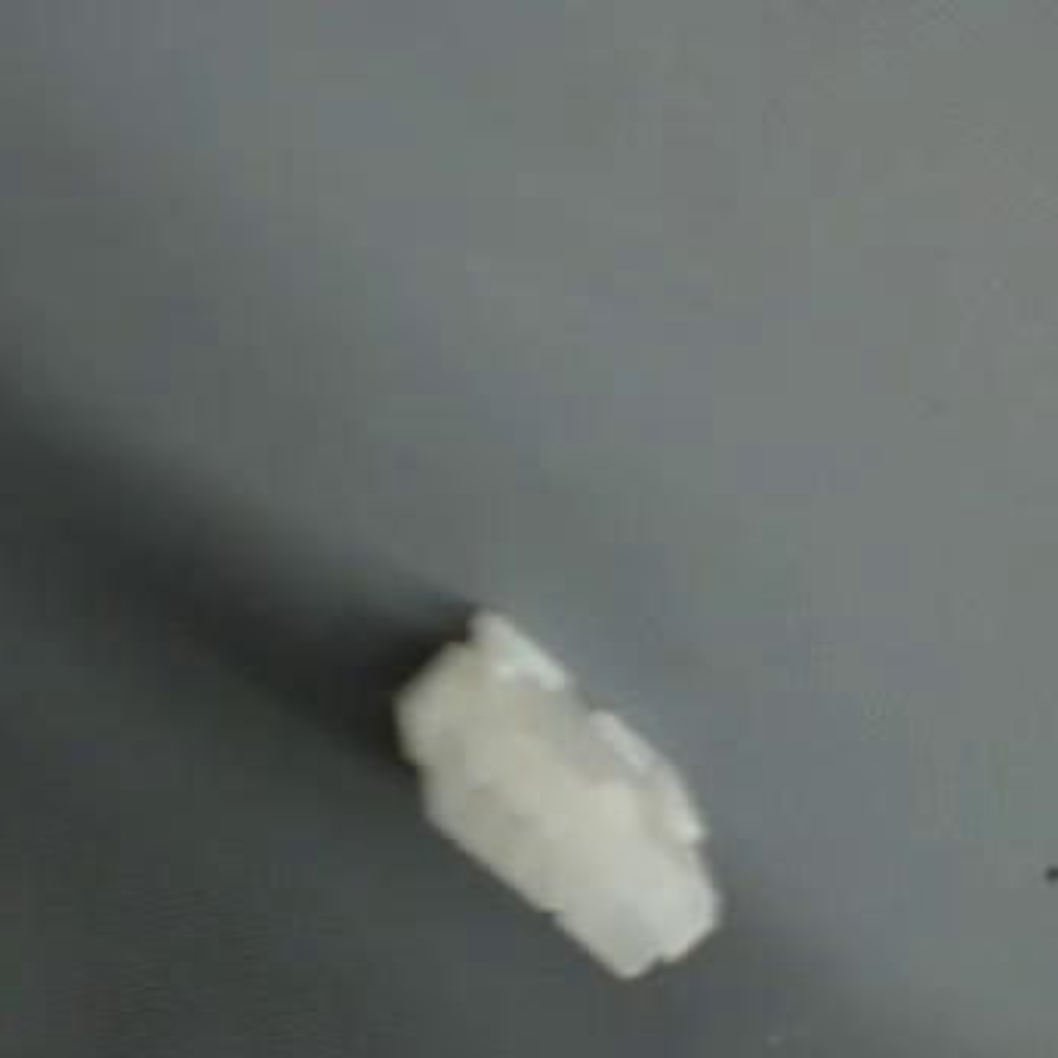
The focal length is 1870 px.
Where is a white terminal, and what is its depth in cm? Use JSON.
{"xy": [541, 785], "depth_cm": 14.2}
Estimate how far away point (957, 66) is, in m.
0.142
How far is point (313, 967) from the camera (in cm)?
17.2
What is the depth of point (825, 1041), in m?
0.178
